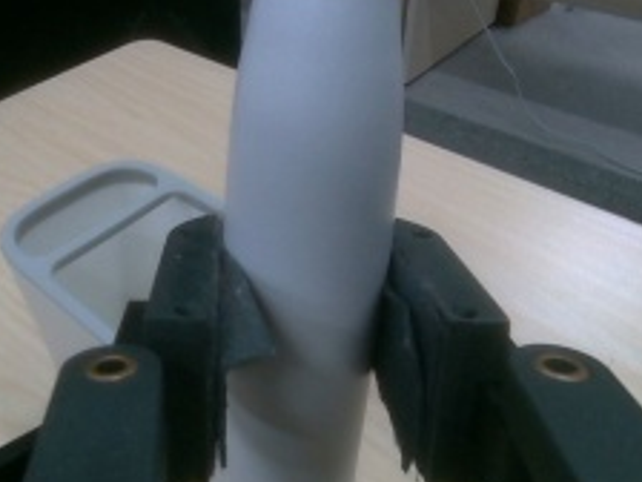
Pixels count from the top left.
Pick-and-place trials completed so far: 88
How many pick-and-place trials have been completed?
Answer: 88 trials
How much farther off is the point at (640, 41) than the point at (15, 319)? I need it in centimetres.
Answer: 192.8 cm.
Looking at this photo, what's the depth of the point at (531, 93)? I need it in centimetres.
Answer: It's about 199.1 cm away.
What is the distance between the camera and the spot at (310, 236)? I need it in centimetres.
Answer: It's 8.5 cm away.
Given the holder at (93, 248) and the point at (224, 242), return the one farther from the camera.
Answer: I'd go with the holder at (93, 248).
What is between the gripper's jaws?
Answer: The gripper is holding a smooth, pale, rounded upright object.
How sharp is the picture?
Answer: Soft and slightly blurry
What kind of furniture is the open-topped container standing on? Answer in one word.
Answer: Table
